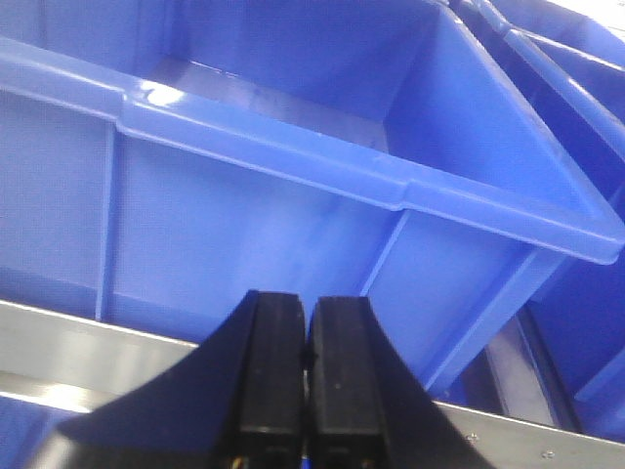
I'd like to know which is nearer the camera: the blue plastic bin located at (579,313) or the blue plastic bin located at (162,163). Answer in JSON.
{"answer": "blue plastic bin located at (162,163)"}
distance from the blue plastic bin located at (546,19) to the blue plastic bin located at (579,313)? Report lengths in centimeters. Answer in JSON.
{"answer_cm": 90.6}
